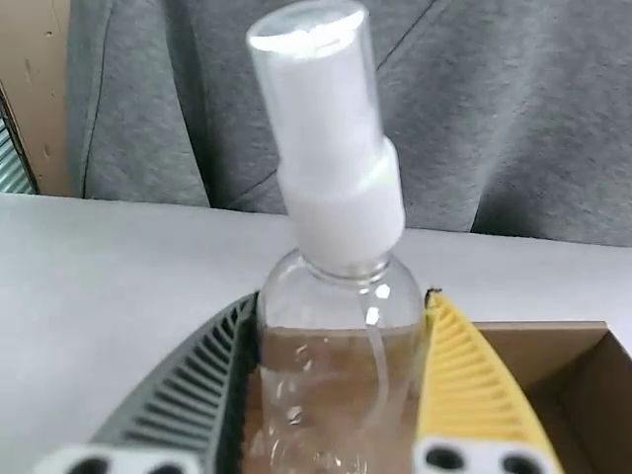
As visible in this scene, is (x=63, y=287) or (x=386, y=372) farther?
(x=63, y=287)

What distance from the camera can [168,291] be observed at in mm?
250

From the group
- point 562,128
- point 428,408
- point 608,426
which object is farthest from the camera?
point 562,128

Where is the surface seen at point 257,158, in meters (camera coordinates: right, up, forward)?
(-0.034, 0.045, 0.253)

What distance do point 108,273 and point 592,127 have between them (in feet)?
0.924

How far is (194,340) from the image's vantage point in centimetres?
11.0

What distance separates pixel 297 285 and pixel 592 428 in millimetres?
165

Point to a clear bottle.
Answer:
[332, 395]

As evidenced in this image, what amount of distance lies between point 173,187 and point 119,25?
88 millimetres

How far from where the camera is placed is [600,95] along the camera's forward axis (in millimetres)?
231

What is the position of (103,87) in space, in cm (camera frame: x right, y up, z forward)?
(-11.3, 7.9, 23.5)

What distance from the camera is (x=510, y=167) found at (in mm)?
261

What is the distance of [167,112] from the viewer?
0.785 feet

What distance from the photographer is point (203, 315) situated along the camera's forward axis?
0.238 m

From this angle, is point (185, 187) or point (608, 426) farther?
point (185, 187)

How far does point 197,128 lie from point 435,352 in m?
0.197

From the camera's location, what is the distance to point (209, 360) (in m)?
0.103

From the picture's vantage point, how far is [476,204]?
0.915 feet

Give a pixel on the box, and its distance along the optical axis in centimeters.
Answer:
(553, 374), 20.0 centimeters
